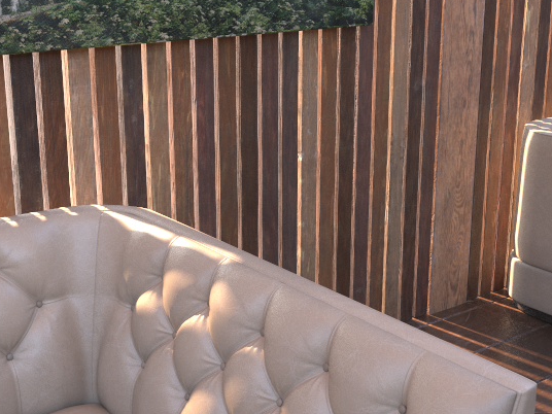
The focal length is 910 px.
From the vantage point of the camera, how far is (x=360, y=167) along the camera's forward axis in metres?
3.77

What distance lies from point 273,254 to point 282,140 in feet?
1.49

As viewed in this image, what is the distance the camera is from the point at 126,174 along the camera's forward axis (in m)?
3.11

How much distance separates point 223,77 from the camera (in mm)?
3255

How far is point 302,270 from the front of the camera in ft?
12.1

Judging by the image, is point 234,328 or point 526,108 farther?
point 526,108

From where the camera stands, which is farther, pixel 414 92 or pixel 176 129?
pixel 414 92

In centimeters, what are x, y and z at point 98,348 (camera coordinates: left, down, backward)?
(55, 44, -279)

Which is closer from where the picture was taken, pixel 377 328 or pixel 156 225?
pixel 377 328

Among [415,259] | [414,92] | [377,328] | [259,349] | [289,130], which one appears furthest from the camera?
[415,259]

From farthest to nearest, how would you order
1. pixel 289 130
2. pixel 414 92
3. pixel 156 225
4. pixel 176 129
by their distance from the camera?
pixel 414 92
pixel 289 130
pixel 176 129
pixel 156 225

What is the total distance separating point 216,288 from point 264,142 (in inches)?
46.1

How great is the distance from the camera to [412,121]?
389 cm

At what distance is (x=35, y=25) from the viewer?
271 cm

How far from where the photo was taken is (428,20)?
150 inches

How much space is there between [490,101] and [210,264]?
220cm

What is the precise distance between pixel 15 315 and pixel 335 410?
1.12 m

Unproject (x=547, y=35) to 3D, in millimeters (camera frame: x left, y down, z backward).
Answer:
(-1266, -801, -4313)

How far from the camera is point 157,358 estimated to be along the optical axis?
2525mm

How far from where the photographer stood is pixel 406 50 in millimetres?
3778

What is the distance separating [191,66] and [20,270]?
38.3 inches

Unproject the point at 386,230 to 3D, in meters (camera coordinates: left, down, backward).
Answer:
(-0.48, 0.10, -3.96)

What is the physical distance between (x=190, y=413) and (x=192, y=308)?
278 millimetres
